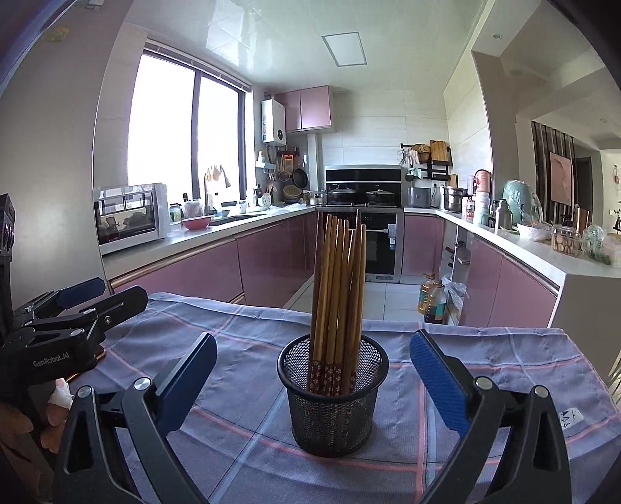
distance from camera to the spot at (309,98)? In cm, please. Don't use digits.

two hundred thirty-one centimetres

Please tell me the depth of the spot at (179,102) as seen from the camera. In cm, please. Don't use digits.

one hundred thirty-one centimetres

Please report the distance between the lens and the spot at (321,363). In cm, please. Don't use digits.

twenty centimetres

